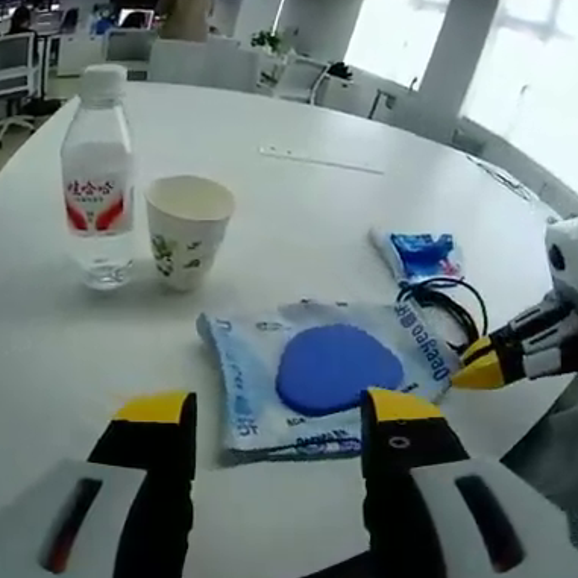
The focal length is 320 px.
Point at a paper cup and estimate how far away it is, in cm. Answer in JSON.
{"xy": [181, 228], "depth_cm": 22.4}
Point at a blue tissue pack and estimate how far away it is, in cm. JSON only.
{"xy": [422, 257], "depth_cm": 39.3}
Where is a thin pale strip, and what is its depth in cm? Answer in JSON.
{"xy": [322, 164], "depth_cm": 61.2}
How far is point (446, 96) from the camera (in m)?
2.57
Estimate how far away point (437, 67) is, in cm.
258.8
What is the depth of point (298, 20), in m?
5.11
